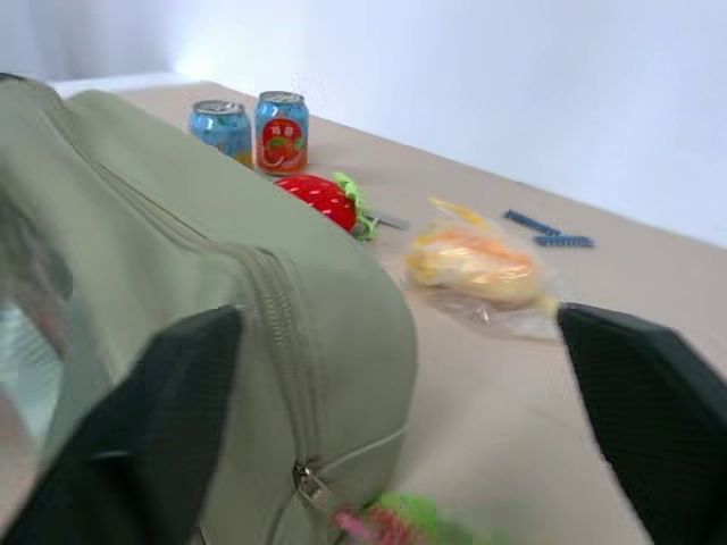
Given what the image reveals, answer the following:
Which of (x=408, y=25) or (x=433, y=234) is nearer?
(x=433, y=234)

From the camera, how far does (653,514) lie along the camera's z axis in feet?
0.24

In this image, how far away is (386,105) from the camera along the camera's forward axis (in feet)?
2.19

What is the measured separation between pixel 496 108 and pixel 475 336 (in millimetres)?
377

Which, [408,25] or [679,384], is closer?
[679,384]

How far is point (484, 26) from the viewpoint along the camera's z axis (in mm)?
549

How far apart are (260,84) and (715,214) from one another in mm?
699

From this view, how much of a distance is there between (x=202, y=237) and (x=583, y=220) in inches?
20.03

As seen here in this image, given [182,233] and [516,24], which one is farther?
[516,24]

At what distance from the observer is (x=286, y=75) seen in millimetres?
749

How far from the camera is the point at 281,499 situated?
0.431 ft

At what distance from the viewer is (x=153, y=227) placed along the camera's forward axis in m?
0.13

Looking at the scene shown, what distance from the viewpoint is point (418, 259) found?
0.35 metres

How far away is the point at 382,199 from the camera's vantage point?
0.53 meters

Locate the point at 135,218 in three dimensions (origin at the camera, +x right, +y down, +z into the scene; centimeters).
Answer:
(-6.7, -1.6, 13.3)

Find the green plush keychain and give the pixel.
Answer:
(424, 520)

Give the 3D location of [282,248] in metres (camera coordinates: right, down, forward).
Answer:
(-0.022, -0.007, 0.131)

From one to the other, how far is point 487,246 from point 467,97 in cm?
33.6
